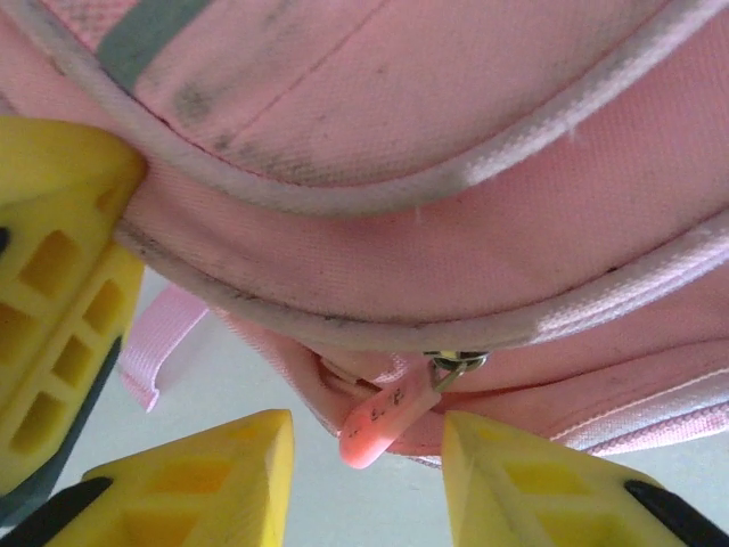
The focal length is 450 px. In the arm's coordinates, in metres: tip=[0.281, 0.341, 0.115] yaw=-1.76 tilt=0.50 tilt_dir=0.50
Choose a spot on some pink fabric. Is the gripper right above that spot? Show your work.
Pink fabric: pixel (175, 310)
Spot straight below the gripper: (444, 334)
Offset right in the image ≈ -0.138 m
Offset up in the image ≈ 0.001 m
Image right, in the arm's axes = (cos(yaw), sin(yaw)) = (cos(-1.76), sin(-1.76)) = (-0.188, -0.982)
Image up, in the arm's axes = (-sin(yaw), cos(yaw)) = (0.982, -0.188)
Move = offset right · image right + offset up · image up = -0.138 · (-0.188, -0.982) + 0.001 · (0.982, -0.188) = (0.027, 0.135) m
Target = tip + move = (0.281, 0.341) + (0.027, 0.135) = (0.308, 0.476) m
Length of the move = √(0.027² + 0.135²) = 0.138 m
Lined up (within 0.02 m)? 0.138 ≥ 0.02, so no
